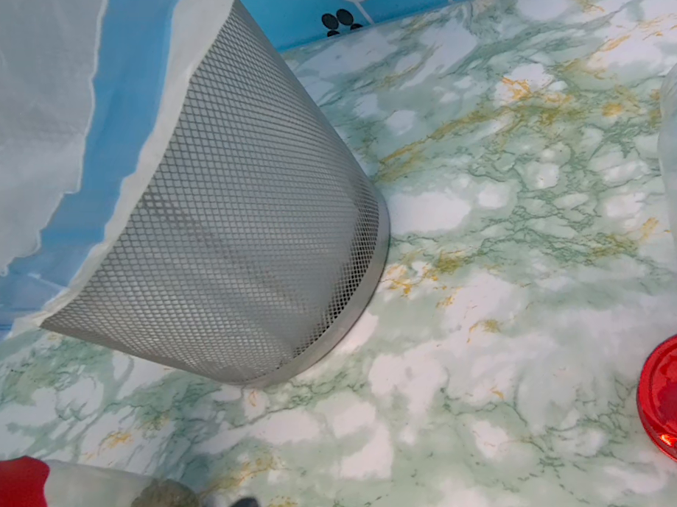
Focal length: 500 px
What's the camera's distance to the spot at pixel [96, 505]?
About 31.1 cm.
Depth to the spot at pixel [346, 378], please.
About 35.2 cm.
For this image, is the camera closer to the spot at pixel [410, 21] or not, when compared with the spot at pixel [398, 300]?
No.
So how far away from us is the spot at pixel [560, 259] in this picture?
About 30.0 cm.
